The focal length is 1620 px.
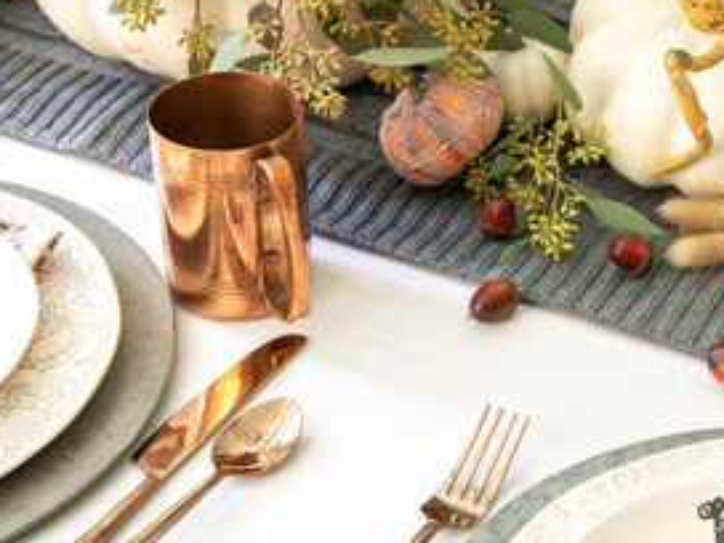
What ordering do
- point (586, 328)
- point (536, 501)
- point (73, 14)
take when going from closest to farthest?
1. point (536, 501)
2. point (586, 328)
3. point (73, 14)

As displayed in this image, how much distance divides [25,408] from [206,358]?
101 mm

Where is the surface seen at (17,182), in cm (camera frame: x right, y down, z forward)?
(-21, -5, 104)

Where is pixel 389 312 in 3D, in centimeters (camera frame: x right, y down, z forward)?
(2, 2, 91)

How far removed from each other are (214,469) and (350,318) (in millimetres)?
144

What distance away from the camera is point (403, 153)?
98cm

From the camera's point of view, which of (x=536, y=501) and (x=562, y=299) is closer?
(x=536, y=501)

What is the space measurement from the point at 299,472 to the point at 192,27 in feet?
1.12

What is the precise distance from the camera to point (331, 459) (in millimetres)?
811

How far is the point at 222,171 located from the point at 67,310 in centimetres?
12

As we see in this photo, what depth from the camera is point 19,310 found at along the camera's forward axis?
0.88 m

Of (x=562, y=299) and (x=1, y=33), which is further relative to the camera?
(x=1, y=33)

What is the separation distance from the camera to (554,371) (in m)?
0.86

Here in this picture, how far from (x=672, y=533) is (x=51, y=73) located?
0.62 m

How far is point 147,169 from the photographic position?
1.04m

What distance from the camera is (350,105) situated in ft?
3.60

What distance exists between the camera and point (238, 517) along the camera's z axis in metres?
0.78

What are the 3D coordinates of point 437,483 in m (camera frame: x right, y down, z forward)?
(0.04, 0.10, 0.79)

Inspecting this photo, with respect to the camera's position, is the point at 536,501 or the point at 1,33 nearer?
the point at 536,501

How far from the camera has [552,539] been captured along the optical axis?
72 cm

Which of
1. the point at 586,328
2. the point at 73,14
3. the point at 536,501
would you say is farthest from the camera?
the point at 73,14

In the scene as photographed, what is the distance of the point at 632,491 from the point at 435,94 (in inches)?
12.5

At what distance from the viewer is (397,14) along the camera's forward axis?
1.02 metres
